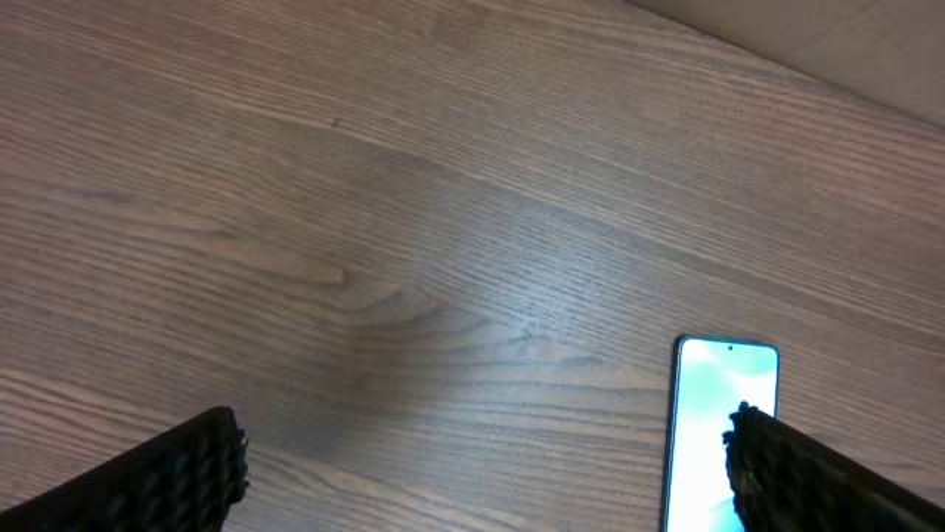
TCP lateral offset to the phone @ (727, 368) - 17.7 centimeters right
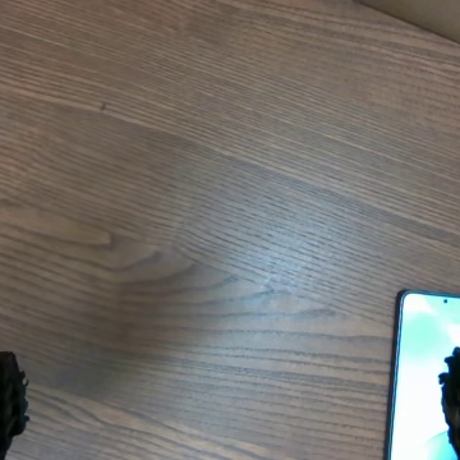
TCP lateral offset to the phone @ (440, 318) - 17.5 centimeters right
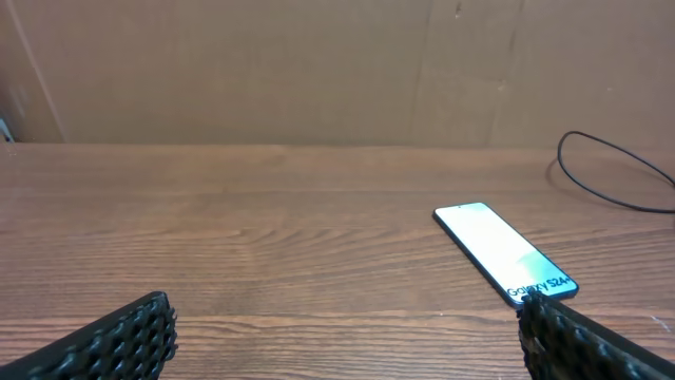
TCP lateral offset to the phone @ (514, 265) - 17.9 centimeters right
